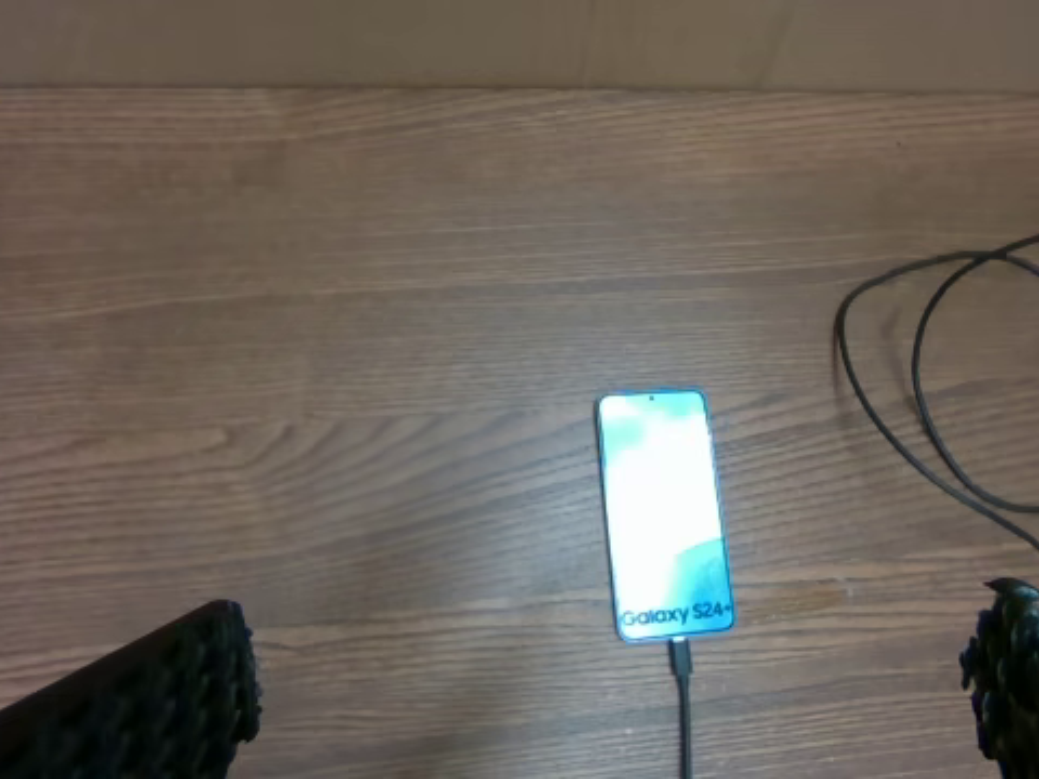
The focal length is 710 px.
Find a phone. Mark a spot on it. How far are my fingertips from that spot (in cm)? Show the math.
Where the fingertips would meet: at (585, 639), depth ≈ 9.5 cm
Phone: at (665, 529), depth ≈ 45.3 cm
Ahead = object depth - fingertip depth = 45.3 - 9.5 = 35.8 cm
Right of the fingertips ≈ 4.8 cm
Down from the fingertips ≈ 5.5 cm
Total distance = √(ahead² + right² + down²) = √(35.8² + 4.8² + 5.5²) = 36.5 cm
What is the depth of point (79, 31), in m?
0.45
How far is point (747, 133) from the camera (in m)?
0.56
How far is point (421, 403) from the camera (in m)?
0.46
